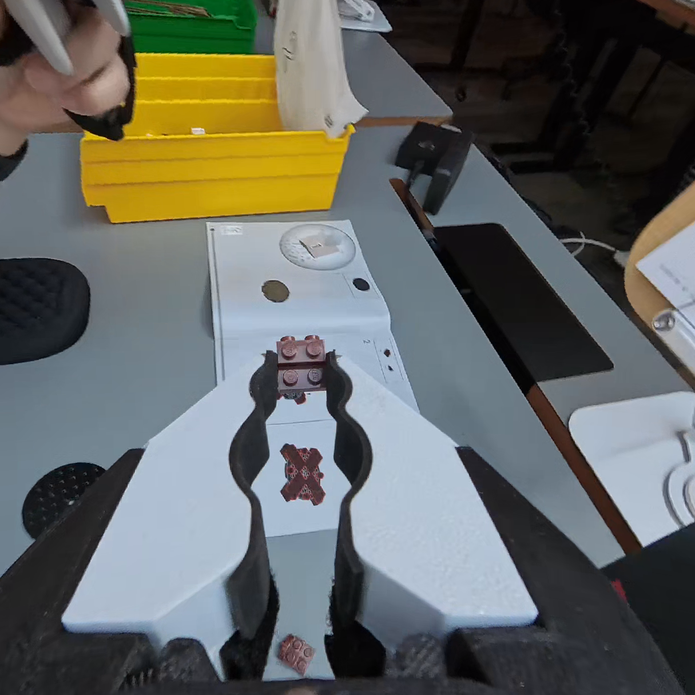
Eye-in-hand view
**How far back from the lens is the dark reddish-brown studded Lego brick at (x=300, y=362)?**
Around 147 mm.

**What depth would a depth sensor at the camera report for the open white instruction booklet at (x=297, y=288)?**
Around 489 mm.

**Give an estimate of the distance between the dark reddish-brown studded Lego brick at (x=300, y=362) and the open white instruction booklet at (x=297, y=288).**
Around 349 mm.

**Camera distance of the spot at pixel (x=308, y=381)?**
Around 149 mm.

**Is the spot at pixel (x=688, y=263) more in the foreground than the spot at pixel (x=418, y=270)? Write 1 for yes and 0 for no.**
1

**the spot at pixel (x=626, y=612) further than 34 mm from cam
Write 1 for yes and 0 for no.**
1

**Give me the depth of the spot at pixel (x=12, y=610).**
Around 57 mm.

